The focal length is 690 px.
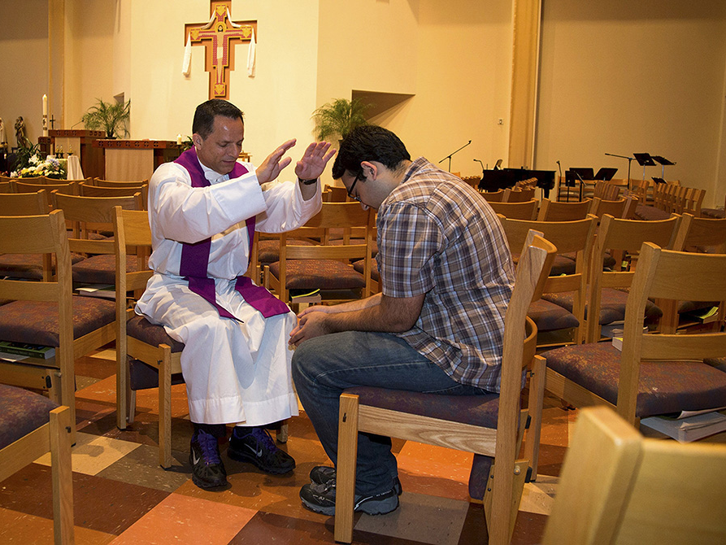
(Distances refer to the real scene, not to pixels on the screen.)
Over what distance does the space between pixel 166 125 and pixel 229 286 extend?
1165cm

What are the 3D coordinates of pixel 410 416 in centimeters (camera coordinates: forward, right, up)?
(186, 13, -38)

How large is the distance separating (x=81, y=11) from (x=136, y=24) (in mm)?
4188

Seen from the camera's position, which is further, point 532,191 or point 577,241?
point 532,191

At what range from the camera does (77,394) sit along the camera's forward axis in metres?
3.09

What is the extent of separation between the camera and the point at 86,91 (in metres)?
16.7

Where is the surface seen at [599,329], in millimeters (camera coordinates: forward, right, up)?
(2831, 955, -231)

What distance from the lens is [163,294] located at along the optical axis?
2547 mm

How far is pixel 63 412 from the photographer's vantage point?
1565 mm

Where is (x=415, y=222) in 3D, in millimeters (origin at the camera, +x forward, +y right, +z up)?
(1791, 136, 129)

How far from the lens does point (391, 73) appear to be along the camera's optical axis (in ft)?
45.6

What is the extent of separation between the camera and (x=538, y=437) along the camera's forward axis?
7.72 ft

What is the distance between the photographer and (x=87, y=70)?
16656 mm

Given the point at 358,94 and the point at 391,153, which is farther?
the point at 358,94

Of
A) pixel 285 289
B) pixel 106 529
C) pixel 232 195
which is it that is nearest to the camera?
pixel 106 529

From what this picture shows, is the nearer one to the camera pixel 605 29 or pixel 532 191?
pixel 532 191

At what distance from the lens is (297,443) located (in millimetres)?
2707

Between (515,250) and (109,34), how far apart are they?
51.9 feet

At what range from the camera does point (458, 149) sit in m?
14.6

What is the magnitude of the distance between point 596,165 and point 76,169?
10227 mm

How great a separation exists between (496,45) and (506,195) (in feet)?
32.8

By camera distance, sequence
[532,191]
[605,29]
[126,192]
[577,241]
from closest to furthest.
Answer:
[577,241], [126,192], [532,191], [605,29]

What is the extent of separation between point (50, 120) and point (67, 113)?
0.60 metres
